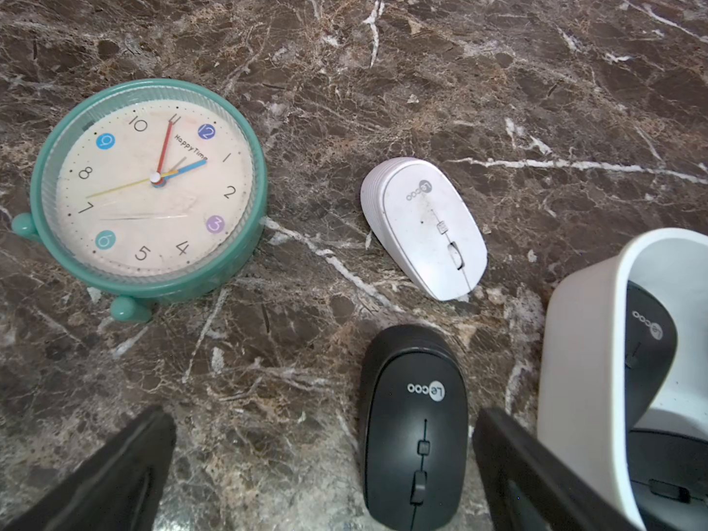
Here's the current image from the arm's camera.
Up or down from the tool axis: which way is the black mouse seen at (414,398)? Down
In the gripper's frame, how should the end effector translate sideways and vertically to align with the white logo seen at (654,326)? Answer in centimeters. Right 20.0 cm, then down 4.7 cm
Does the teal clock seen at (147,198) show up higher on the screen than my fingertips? Yes
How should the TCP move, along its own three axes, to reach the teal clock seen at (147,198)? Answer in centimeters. Left 10.0 cm, then up 2.2 cm, then forward 11.4 cm
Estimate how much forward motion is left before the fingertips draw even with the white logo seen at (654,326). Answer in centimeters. About 9.1 cm
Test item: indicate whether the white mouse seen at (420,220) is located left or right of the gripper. Right
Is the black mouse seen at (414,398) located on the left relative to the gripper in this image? No
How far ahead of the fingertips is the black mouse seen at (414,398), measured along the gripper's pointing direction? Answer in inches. About 2.2 in
